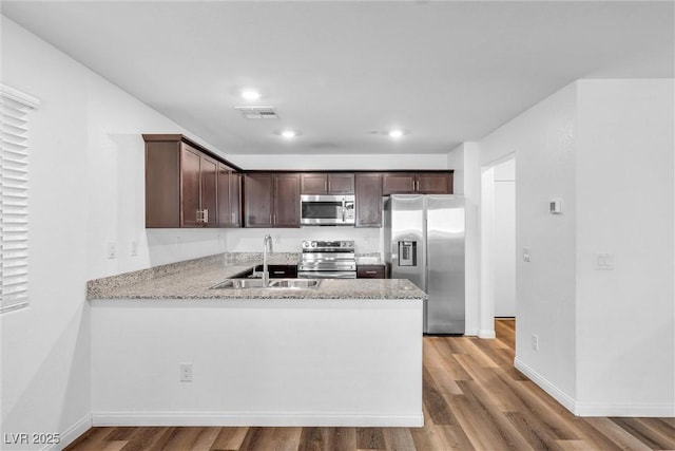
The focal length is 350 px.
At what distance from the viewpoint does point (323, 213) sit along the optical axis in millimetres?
4945

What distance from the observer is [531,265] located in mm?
3191

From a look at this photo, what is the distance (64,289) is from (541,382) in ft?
12.1

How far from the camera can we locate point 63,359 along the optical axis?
7.11 feet

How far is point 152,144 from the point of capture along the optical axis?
2.92 meters

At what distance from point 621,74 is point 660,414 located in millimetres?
2471

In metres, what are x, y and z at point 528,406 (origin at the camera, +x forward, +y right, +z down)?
(2.72, 1.48, 1.40)

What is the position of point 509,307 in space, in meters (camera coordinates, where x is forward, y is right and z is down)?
(5.34, 2.63, 1.25)

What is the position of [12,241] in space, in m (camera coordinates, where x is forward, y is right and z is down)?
(1.85, -1.71, 0.08)

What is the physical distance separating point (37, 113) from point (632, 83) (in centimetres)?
394

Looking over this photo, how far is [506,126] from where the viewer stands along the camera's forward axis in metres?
3.69

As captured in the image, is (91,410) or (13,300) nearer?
(13,300)

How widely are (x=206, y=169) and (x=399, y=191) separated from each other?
2637mm

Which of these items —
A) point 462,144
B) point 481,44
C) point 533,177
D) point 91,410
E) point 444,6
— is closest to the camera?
point 444,6

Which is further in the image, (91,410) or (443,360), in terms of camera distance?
(443,360)

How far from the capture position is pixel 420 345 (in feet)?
7.91

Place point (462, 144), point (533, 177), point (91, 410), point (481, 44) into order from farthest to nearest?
1. point (462, 144)
2. point (533, 177)
3. point (91, 410)
4. point (481, 44)

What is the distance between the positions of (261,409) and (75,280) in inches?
58.7

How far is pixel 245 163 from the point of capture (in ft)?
17.4

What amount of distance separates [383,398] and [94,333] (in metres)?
2.05

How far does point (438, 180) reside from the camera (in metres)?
4.97

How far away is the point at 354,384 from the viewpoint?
2428 mm
